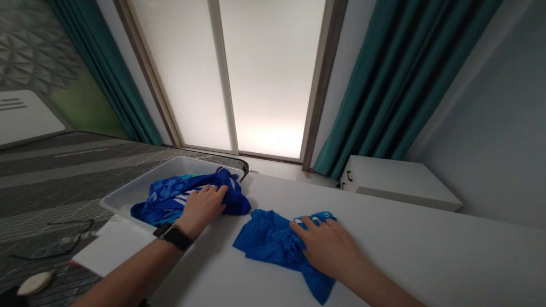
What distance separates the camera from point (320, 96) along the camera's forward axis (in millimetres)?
1274

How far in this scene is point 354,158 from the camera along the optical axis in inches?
53.98

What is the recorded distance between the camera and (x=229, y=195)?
46.5 cm

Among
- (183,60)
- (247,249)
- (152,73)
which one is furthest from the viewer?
(152,73)

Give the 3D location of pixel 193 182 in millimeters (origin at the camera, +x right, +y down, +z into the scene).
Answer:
(-234, 111, 474)

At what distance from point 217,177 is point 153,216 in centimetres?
21.4

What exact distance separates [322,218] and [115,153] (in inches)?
59.77

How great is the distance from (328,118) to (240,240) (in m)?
1.208

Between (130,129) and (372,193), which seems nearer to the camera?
(372,193)

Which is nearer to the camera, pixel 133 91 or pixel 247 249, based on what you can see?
pixel 247 249

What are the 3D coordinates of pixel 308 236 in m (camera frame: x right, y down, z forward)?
(0.065, 0.212, 0.363)

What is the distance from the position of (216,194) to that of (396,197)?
91.7 centimetres

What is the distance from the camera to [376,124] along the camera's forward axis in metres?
1.194

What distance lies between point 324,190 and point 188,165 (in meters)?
0.504

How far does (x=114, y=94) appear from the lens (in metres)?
1.582

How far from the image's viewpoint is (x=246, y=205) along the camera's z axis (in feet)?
1.537

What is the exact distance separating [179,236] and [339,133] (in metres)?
1.289

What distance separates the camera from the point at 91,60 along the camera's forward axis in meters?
1.326

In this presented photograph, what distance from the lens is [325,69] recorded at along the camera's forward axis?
111.8 centimetres

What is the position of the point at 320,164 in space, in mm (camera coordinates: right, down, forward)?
(419, 128, 1629)

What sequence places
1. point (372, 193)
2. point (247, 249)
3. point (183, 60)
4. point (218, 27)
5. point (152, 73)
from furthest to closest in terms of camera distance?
point (152, 73) → point (183, 60) → point (218, 27) → point (372, 193) → point (247, 249)

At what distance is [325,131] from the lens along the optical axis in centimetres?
141.1

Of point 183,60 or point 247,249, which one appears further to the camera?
point 183,60
